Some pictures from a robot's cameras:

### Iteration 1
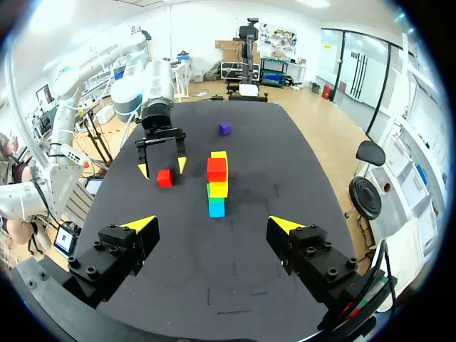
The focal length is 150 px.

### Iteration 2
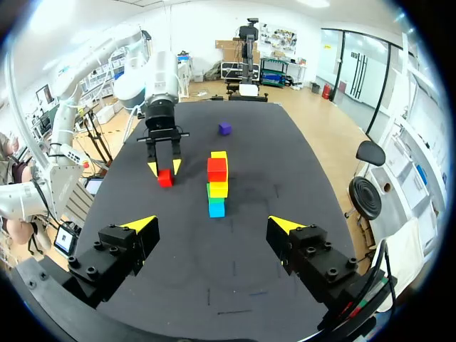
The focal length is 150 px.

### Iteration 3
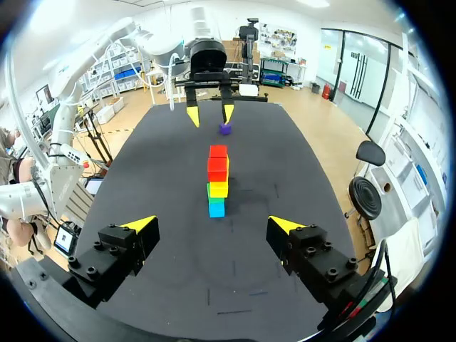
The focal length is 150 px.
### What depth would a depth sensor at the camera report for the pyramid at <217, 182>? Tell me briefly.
Maybe 25 centimeters.

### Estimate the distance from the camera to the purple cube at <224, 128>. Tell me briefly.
About 49 centimeters.

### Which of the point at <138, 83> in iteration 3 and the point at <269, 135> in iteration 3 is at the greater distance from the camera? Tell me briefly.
The farther one is the point at <138, 83> in iteration 3.

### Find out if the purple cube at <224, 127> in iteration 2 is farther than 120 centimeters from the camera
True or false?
False.

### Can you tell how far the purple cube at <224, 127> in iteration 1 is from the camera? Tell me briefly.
That's 48 centimeters.

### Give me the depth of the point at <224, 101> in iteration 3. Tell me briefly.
Its depth is about 28 centimeters.

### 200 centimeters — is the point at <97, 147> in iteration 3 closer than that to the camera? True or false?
True.

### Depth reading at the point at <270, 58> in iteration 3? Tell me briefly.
Depth: 319 centimeters.

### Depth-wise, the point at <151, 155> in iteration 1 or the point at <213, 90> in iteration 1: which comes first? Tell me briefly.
I'd say the point at <151, 155> in iteration 1.

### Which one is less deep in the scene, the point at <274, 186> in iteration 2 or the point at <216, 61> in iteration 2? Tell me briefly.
The point at <274, 186> in iteration 2 is nearer the lens.

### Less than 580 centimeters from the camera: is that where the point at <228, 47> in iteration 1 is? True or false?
True.

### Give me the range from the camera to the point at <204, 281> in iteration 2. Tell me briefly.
Depth: 21 centimeters.

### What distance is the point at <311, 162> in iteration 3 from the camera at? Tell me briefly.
The depth is 41 centimeters.

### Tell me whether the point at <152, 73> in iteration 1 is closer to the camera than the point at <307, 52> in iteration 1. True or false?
True.

